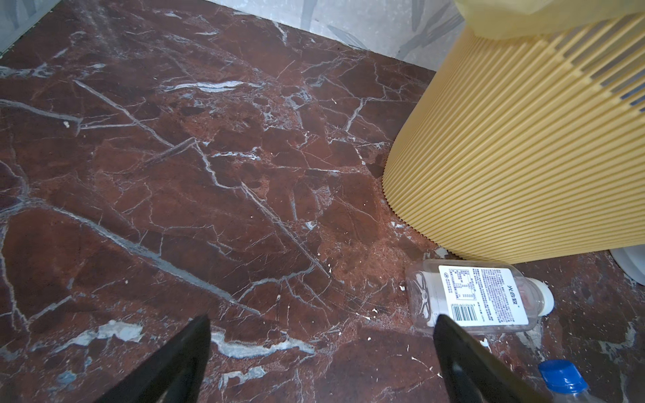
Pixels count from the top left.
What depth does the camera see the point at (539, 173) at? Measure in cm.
The camera is 16cm from the point at (539, 173).
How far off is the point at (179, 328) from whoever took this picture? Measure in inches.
It's roughly 8in from the lens.
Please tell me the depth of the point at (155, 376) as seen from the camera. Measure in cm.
7cm, roughly.
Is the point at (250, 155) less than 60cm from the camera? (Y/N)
Y.
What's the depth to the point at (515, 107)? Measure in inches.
I'd estimate 6in.
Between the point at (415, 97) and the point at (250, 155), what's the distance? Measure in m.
I'd say 0.32m.
